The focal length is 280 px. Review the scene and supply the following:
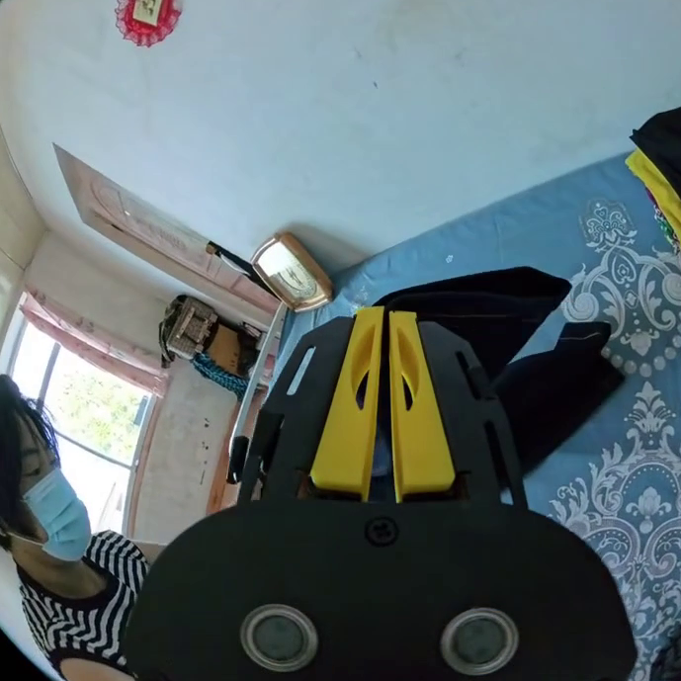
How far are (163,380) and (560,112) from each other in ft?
12.61

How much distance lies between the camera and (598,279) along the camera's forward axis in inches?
13.48

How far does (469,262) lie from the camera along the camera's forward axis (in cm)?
62.1

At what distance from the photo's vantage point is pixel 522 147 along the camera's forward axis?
45.0 centimetres

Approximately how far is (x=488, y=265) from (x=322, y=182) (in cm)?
55.8

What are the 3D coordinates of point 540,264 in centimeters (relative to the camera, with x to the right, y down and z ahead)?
(39.7, -15.0, 45.3)

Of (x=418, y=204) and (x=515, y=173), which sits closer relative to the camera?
(x=515, y=173)

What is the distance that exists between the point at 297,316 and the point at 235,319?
56.63 inches

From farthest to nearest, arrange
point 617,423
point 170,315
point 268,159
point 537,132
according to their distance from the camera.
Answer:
point 170,315 > point 268,159 > point 537,132 > point 617,423

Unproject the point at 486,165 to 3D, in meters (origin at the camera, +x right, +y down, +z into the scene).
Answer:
(0.345, -0.427, 0.535)

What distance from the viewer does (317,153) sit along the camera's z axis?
687mm

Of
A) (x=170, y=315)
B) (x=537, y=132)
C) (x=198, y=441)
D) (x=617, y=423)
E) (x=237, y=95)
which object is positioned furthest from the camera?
(x=198, y=441)

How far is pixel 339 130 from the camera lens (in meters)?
0.60

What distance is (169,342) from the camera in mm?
2419

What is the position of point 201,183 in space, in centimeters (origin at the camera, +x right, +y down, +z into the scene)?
(-58.2, -60.9, 95.6)

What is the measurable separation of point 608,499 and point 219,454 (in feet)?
13.26

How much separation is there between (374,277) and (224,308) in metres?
1.93

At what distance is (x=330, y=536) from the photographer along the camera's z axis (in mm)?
48

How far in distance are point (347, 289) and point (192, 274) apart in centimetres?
178.2

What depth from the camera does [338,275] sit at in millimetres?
1232

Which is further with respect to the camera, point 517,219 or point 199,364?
point 199,364

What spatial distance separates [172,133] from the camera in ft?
2.40

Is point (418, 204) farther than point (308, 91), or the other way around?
point (418, 204)
